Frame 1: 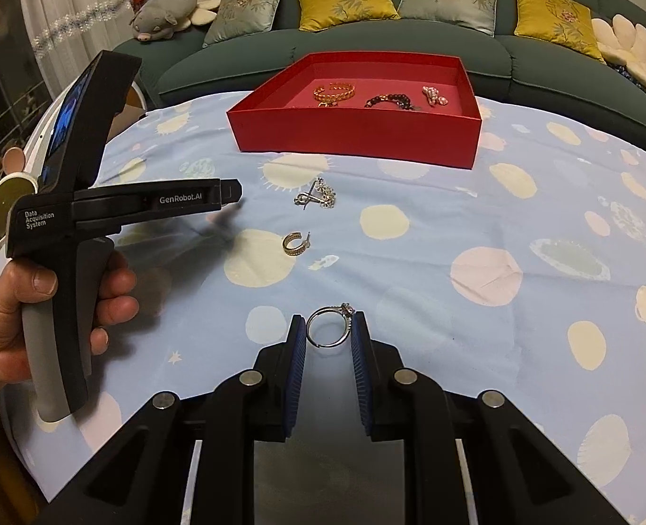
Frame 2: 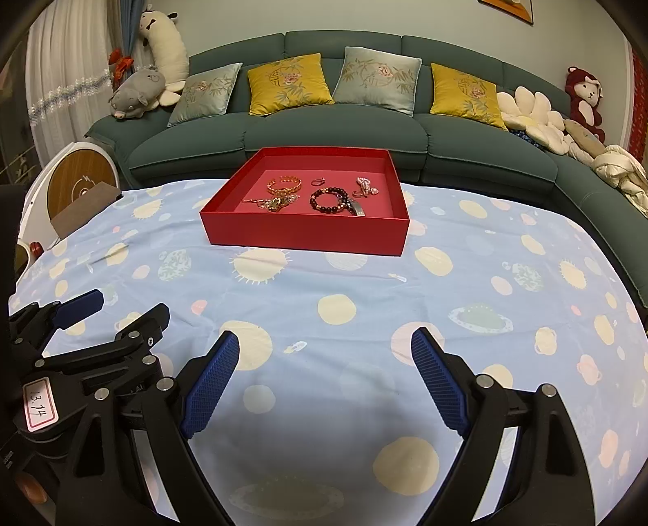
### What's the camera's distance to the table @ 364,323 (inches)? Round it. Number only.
8

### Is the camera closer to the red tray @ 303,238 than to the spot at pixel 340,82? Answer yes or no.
yes

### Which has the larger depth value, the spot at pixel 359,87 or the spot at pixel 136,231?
spot at pixel 359,87

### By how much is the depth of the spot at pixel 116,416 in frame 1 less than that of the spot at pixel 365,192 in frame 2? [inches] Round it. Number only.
10

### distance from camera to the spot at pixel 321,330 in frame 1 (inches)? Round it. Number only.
6

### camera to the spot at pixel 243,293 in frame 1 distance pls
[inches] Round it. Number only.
7

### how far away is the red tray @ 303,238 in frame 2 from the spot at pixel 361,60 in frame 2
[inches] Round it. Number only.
49

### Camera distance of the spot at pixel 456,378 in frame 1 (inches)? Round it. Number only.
5

